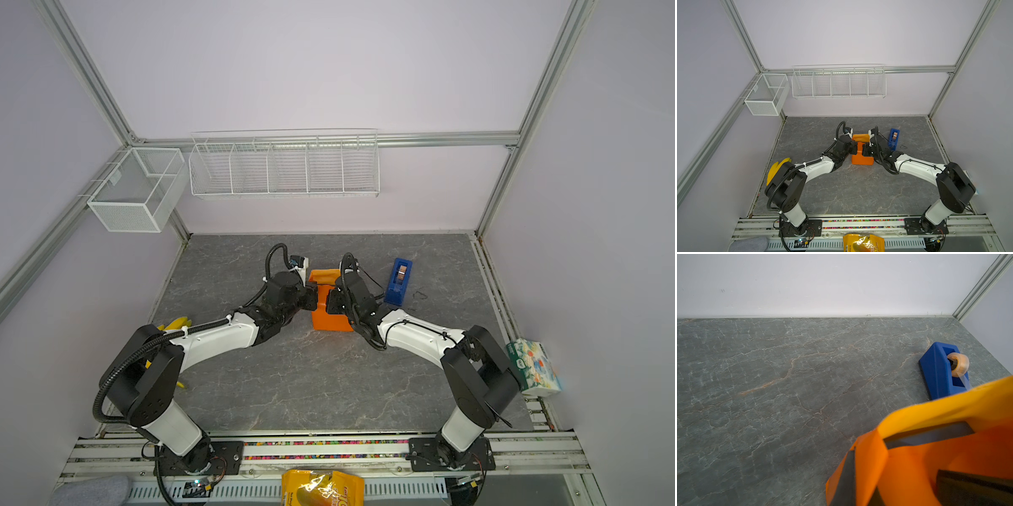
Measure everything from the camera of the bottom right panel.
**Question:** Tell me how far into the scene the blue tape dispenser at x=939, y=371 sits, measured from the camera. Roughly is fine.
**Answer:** 0.28 m.

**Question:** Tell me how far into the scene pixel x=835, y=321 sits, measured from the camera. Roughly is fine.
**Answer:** 0.39 m.

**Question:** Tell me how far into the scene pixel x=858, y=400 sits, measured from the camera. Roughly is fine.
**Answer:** 0.28 m.

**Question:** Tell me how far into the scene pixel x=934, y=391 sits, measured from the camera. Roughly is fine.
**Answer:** 0.29 m.

